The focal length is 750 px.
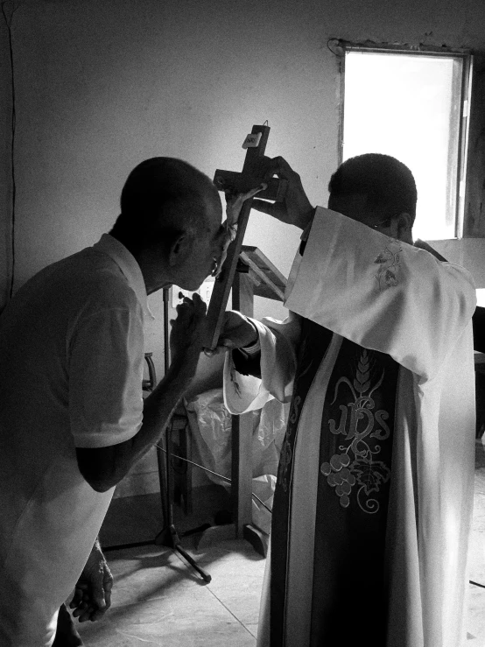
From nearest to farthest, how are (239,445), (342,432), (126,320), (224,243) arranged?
(126,320), (224,243), (342,432), (239,445)

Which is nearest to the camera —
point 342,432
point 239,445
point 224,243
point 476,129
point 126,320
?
point 126,320

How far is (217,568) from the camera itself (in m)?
3.68

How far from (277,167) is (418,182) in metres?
3.93

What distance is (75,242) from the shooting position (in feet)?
14.1

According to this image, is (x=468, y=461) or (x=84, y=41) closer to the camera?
(x=468, y=461)

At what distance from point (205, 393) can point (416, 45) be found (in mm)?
2794

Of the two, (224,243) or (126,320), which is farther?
(224,243)

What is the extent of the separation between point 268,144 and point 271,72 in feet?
1.43

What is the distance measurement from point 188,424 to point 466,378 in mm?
2548

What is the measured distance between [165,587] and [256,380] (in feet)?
4.90

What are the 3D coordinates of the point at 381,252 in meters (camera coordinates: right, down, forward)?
(0.34, -0.18, 1.86)

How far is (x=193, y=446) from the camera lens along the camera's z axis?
4.48m

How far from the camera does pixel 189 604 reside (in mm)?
3303

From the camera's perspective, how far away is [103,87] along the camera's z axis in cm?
425

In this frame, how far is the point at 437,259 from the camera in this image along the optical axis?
6.61ft

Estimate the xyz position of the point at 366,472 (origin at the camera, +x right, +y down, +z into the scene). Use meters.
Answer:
(0.34, 0.41, 2.07)

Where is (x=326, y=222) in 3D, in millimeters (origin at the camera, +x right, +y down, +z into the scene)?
(205, -247, 1854)

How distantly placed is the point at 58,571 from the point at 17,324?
507 mm

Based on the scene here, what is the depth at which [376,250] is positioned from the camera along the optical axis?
1.86m

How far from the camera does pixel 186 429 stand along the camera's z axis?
443 cm

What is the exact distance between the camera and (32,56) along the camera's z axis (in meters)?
4.07
